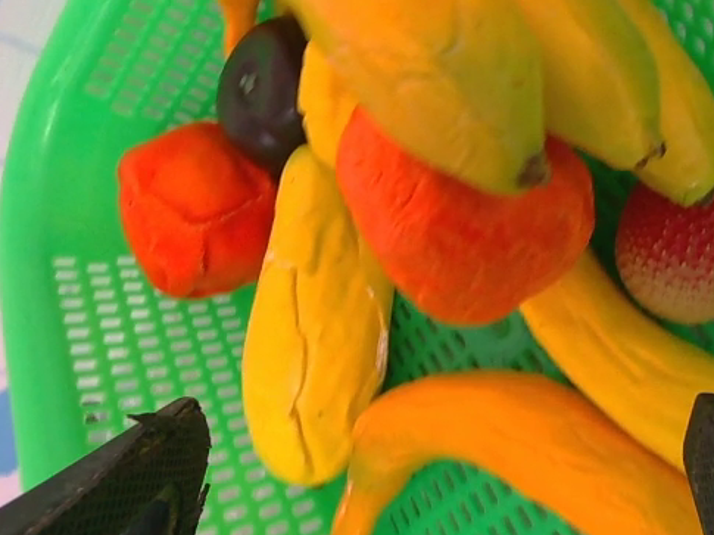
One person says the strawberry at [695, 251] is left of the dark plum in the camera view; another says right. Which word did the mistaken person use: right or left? Left
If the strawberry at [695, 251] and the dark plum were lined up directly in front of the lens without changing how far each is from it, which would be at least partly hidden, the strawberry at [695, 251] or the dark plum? The dark plum
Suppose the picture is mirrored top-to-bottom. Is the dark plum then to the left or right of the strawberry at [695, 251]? Left
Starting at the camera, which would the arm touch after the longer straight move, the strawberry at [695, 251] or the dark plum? The dark plum
